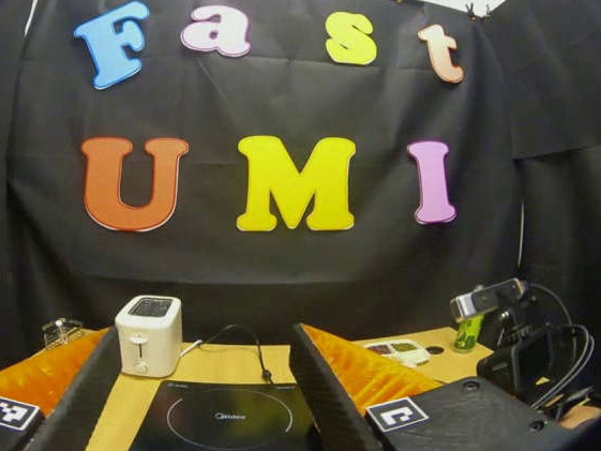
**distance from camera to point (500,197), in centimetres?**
107.3 centimetres.

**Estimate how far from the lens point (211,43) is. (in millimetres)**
892 millimetres.

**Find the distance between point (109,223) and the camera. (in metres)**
0.837 metres.

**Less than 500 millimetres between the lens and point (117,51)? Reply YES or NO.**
NO.

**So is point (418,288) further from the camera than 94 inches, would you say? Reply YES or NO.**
NO.

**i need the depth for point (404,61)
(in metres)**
1.015 metres.

